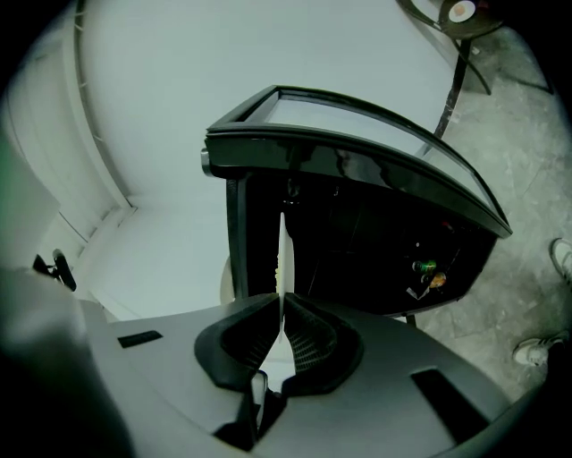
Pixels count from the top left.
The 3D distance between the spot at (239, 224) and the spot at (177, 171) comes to 1.058 m.
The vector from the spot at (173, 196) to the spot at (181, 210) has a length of 0.148 m.
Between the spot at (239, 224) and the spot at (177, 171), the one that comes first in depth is the spot at (239, 224).
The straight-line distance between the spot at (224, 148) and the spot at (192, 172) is 1.002 m.
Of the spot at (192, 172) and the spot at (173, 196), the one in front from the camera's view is the spot at (192, 172).
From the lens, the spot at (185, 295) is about 0.633 m away.
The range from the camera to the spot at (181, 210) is 1.045 m.
